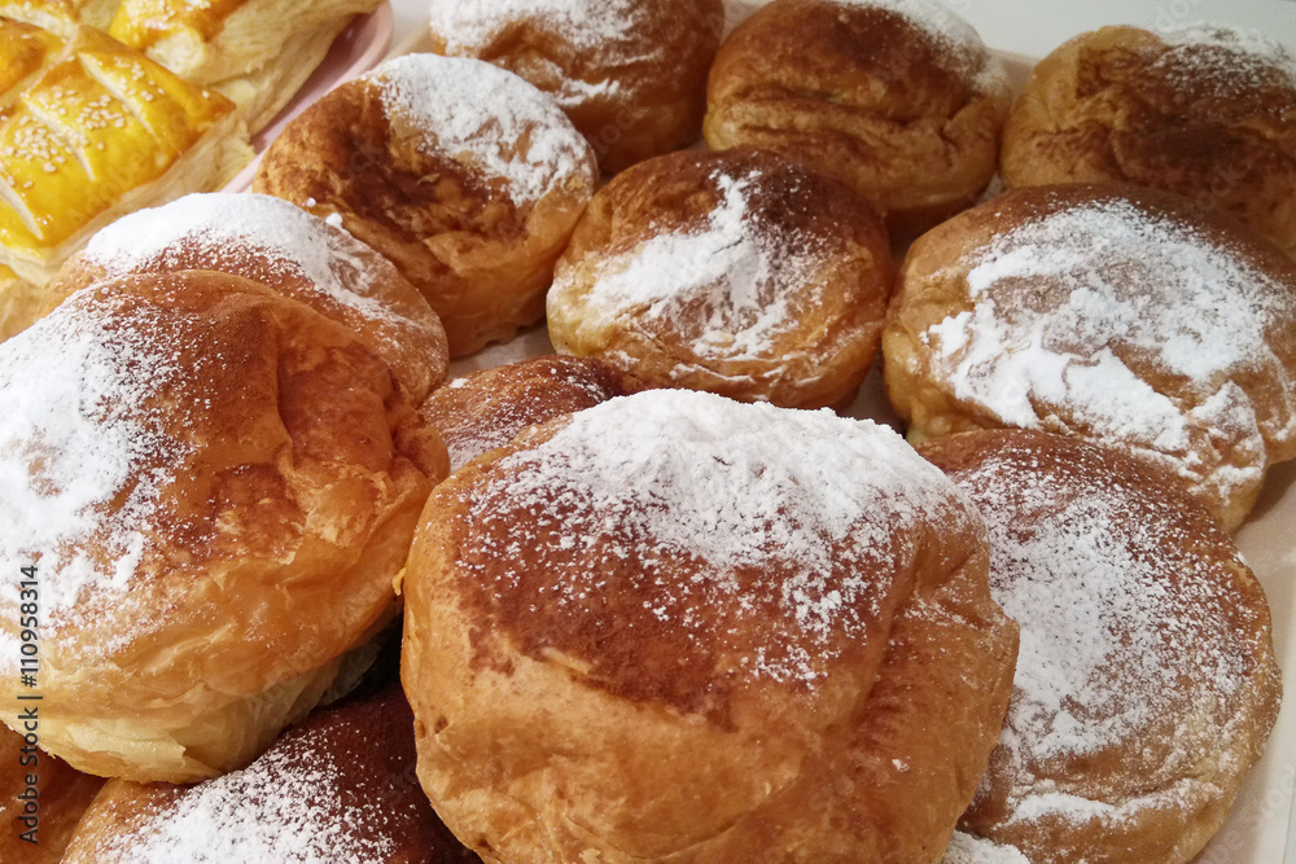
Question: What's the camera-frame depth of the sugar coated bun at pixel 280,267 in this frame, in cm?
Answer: 35.5 cm.

